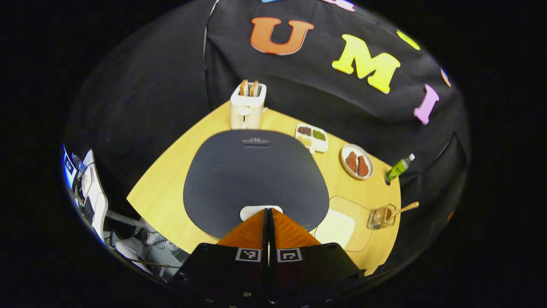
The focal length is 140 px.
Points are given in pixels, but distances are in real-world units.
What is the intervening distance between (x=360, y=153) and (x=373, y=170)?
0.368ft

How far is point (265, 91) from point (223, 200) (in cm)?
45.6

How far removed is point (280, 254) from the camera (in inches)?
2.38

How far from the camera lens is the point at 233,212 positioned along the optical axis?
0.463ft

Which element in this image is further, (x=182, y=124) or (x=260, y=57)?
(x=182, y=124)

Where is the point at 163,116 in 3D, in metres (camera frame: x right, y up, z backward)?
(-0.623, 0.255, -0.556)

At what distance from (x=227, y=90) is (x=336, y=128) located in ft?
2.279

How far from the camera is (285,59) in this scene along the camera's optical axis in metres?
0.498

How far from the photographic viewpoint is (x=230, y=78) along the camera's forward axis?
632mm

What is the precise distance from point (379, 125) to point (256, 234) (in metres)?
0.842

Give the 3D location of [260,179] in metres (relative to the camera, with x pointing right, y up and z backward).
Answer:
(-0.016, -0.035, -0.180)

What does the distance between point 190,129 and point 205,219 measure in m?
0.444

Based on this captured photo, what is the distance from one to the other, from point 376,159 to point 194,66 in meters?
1.123

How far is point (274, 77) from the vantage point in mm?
588

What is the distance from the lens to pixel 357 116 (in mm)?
622

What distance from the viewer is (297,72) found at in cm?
53.8

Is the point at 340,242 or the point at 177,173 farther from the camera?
the point at 177,173

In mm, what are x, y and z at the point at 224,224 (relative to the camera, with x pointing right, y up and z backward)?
(-54, -86, -129)

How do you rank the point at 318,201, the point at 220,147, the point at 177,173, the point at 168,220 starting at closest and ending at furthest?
the point at 318,201, the point at 220,147, the point at 168,220, the point at 177,173

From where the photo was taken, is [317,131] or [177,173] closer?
[177,173]

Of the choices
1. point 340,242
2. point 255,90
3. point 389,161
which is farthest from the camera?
point 389,161

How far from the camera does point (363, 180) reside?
0.445 m

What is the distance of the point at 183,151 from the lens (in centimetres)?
38.2
